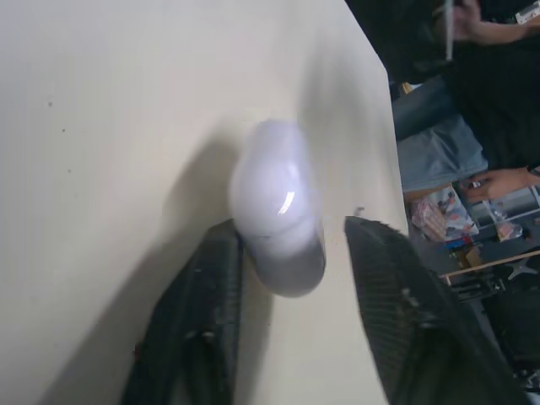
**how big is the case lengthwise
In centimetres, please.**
4.7 cm

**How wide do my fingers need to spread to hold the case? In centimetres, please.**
2.1 cm

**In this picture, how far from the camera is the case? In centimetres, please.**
7.4 cm

